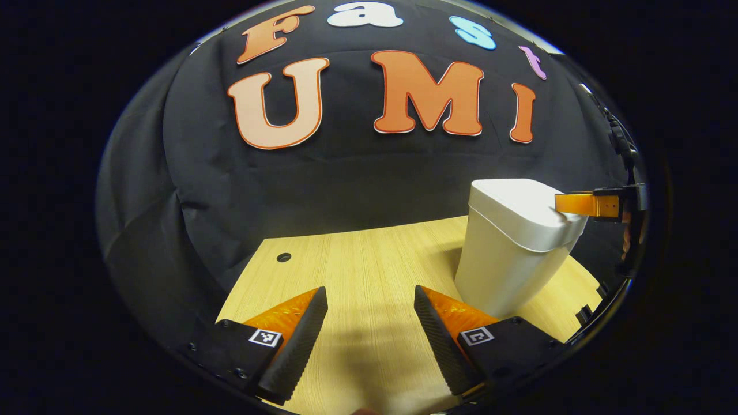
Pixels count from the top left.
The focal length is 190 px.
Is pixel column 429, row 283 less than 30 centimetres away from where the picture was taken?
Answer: No.
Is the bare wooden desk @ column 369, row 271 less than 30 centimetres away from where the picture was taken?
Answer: No.
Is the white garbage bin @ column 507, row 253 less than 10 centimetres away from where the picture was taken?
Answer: No.
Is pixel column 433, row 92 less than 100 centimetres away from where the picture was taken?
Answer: Yes.
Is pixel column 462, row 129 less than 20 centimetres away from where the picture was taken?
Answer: No.
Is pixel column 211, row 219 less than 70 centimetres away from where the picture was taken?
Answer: Yes.
